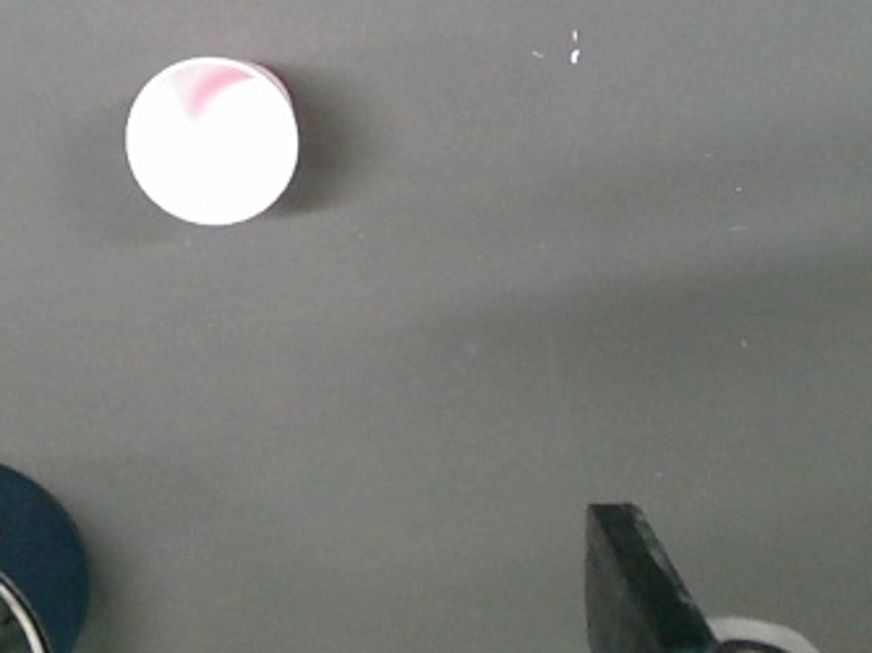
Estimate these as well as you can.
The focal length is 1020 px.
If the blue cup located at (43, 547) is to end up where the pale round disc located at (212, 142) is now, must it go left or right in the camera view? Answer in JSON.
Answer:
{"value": "right"}
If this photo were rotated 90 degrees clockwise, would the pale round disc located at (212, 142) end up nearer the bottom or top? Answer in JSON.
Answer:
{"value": "top"}
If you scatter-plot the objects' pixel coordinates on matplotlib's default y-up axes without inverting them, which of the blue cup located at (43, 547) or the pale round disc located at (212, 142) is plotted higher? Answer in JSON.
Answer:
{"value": "the blue cup"}
